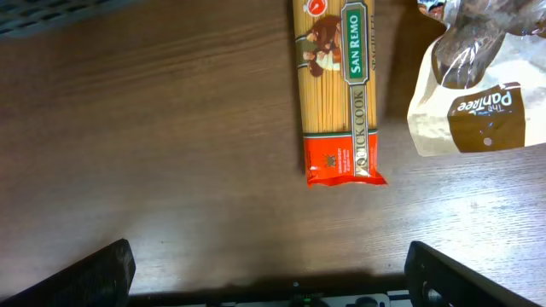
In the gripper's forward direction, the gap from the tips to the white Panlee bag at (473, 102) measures 8.0 in.
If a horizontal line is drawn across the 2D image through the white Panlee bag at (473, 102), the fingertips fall below it.
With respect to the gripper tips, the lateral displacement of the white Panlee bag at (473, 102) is 8.0 in right.
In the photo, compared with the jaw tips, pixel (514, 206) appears higher.
